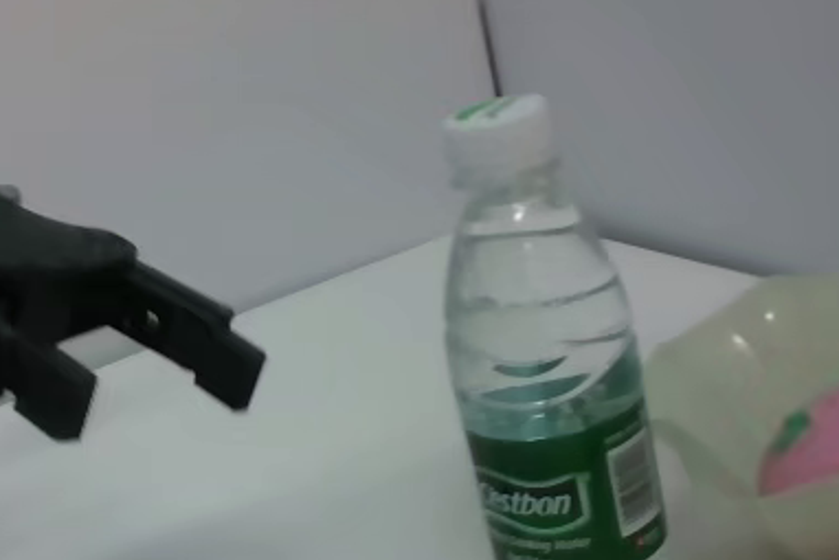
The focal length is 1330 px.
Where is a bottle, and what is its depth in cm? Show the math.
Position in the image: (543, 350)
Endpoints: (456, 392), (637, 354)
Size in the image = √((637 − 456)² + (392 − 354)²) = 185 px
True size ≈ 5.7 cm
Depth = focal length × true size ÷ size in the image = 1330 × 5.7 ÷ 185 = 41.0 cm
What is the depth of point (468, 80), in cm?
90.4
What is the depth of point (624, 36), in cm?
75.7
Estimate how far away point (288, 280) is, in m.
0.894
